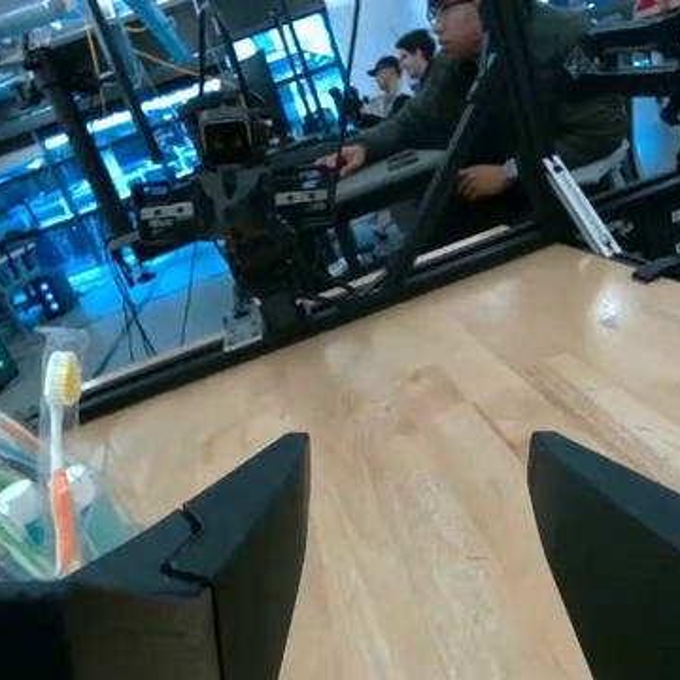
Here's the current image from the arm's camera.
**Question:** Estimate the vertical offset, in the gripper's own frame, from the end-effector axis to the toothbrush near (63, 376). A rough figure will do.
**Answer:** 7 cm down

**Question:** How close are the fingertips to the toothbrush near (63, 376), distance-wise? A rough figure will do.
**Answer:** 27 cm

